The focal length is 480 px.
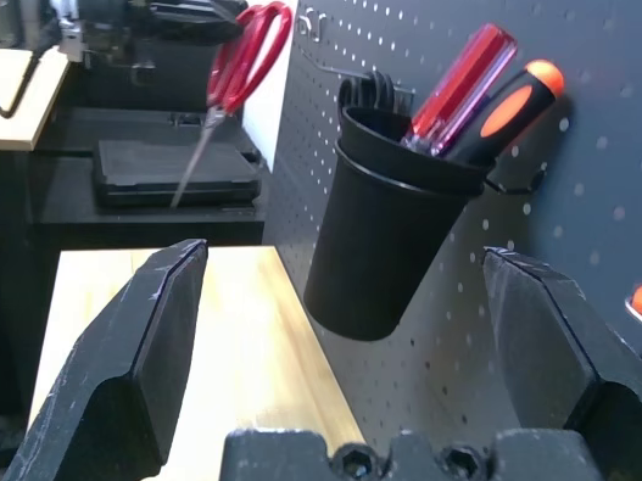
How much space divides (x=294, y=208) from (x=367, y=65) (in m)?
0.248

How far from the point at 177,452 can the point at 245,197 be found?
2.321ft

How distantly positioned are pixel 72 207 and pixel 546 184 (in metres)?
0.878

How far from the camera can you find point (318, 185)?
563 mm

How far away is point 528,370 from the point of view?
0.331 feet

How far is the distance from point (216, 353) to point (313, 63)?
0.355m

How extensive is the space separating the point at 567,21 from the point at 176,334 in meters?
0.250

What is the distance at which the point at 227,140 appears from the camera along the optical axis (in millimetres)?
1337

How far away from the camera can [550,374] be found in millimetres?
93

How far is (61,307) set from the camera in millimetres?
529

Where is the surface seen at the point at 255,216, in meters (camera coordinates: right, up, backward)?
(-0.143, 0.054, -1.035)

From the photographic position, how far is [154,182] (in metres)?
0.953

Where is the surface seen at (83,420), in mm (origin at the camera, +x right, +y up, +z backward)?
(-36, -27, -72)

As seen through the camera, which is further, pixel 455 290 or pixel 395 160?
pixel 455 290

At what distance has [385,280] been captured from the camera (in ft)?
0.858

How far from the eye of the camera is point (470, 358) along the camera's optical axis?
0.325 meters

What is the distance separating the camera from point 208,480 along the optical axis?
0.396 metres

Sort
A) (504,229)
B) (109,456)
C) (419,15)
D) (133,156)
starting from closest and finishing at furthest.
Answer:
(109,456) < (504,229) < (419,15) < (133,156)

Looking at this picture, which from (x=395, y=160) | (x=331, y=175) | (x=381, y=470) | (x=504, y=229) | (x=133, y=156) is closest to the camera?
(x=381, y=470)

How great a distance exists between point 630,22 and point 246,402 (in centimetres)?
42.4

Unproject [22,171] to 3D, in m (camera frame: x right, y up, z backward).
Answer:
(-0.420, 0.098, -0.655)

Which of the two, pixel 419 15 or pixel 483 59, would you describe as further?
pixel 419 15

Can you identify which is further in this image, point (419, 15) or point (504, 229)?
point (419, 15)
